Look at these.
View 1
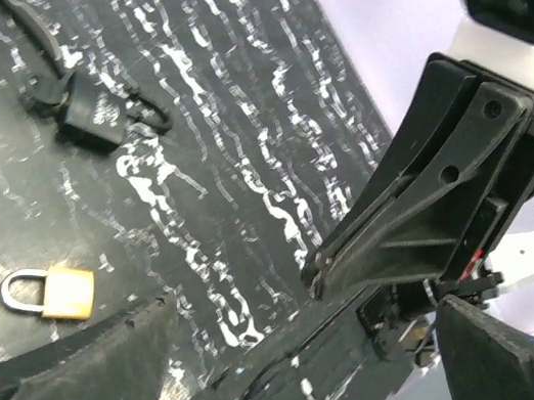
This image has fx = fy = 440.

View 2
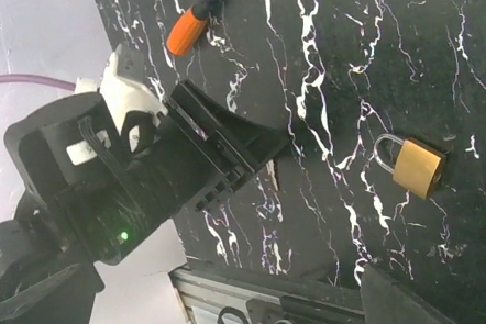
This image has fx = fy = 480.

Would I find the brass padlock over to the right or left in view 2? Right.
